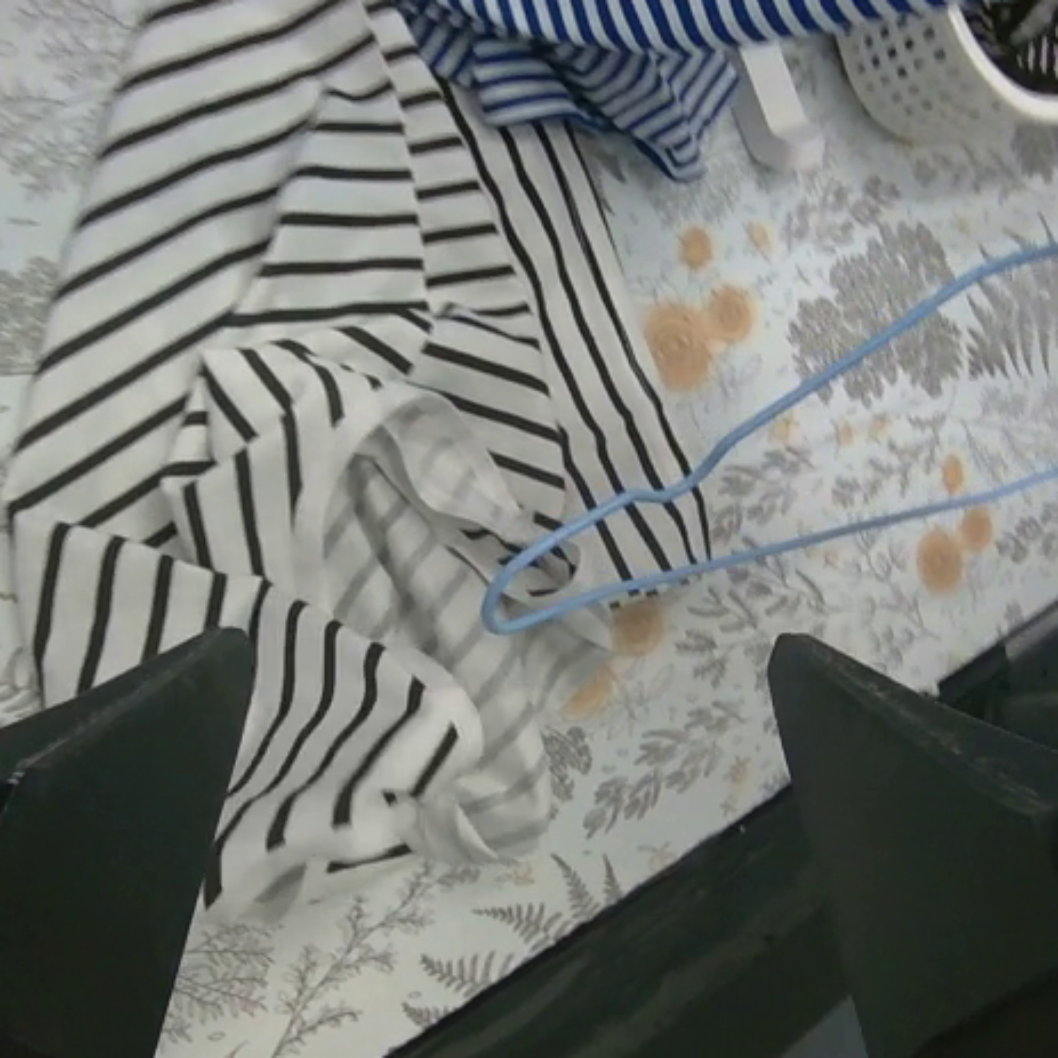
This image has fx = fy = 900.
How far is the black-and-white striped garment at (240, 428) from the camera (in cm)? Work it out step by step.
Actual size ≈ 21.1 cm
Edges: (40, 366), (551, 525)
Size in pixels = √((551 − 40)² + (525 − 366)²) = 535 px
Distance from the camera = focal length × actual size / size in pixels = 900 × 21.1 / 535 = 35.5 cm
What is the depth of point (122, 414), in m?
0.33
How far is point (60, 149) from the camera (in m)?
0.33
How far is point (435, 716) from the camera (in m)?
0.32
